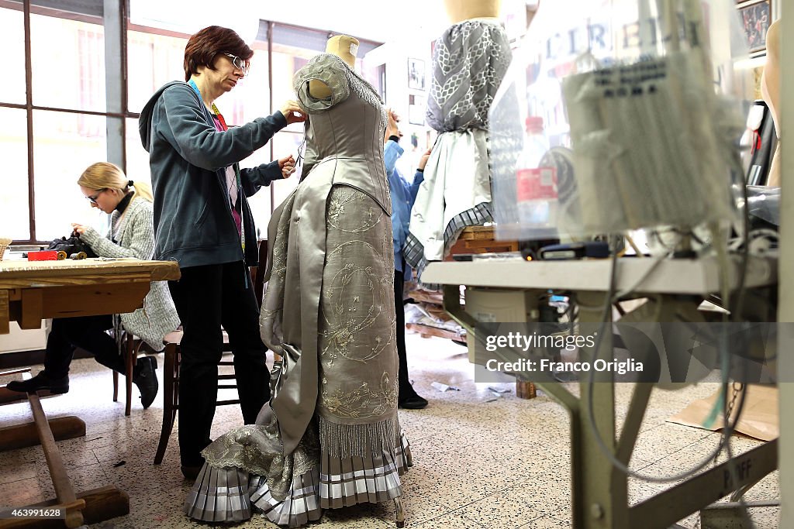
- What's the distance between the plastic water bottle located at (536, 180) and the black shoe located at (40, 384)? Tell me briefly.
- Roughly 2.77 meters.
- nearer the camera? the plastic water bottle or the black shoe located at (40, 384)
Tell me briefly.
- The nearer one is the plastic water bottle.
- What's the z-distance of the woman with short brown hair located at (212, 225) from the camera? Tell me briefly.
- The woman with short brown hair located at (212, 225) sits about 2.73 meters away.
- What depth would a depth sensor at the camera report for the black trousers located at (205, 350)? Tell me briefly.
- Roughly 2.75 meters from the viewpoint.
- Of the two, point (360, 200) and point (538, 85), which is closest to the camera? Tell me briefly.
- Pretty sure it's point (538, 85).
